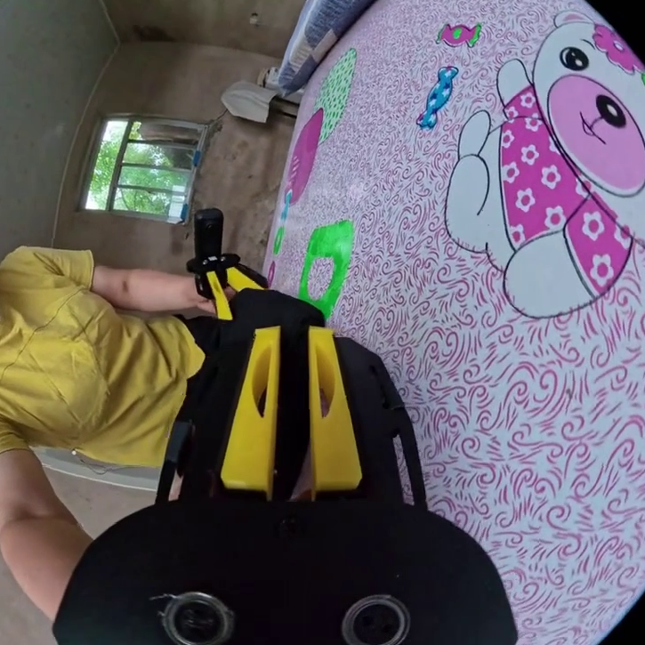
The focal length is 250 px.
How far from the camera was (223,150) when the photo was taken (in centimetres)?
255.7

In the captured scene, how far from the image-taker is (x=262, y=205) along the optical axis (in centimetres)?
290.3

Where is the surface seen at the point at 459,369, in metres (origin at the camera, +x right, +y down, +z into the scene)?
(0.051, 0.017, 0.085)

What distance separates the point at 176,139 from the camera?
240.2 cm

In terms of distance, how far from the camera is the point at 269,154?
271.6 centimetres

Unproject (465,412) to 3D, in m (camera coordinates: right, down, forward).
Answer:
(0.052, 0.031, 0.079)

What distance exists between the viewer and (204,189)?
2.653 m

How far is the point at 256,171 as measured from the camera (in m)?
2.749

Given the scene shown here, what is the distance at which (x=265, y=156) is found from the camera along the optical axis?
8.904 feet

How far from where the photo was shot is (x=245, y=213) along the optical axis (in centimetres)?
287.8

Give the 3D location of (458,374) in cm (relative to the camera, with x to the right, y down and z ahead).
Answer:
(5.1, 1.8, 8.5)

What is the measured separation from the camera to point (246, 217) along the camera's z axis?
9.490 feet
